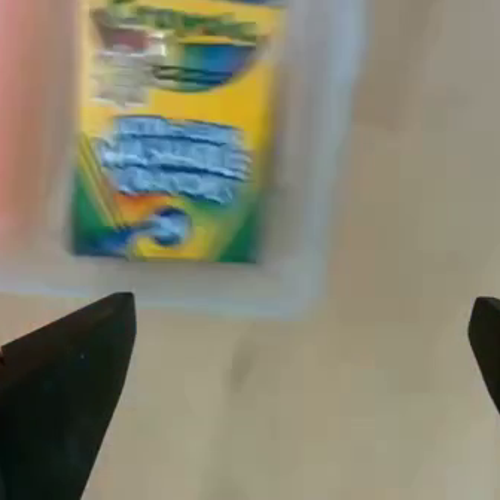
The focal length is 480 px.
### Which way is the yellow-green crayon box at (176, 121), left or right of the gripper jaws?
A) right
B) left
B

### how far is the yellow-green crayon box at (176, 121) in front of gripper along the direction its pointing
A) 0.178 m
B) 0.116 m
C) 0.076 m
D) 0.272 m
C

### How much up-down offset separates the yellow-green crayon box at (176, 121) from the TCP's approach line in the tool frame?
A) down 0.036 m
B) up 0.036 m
B

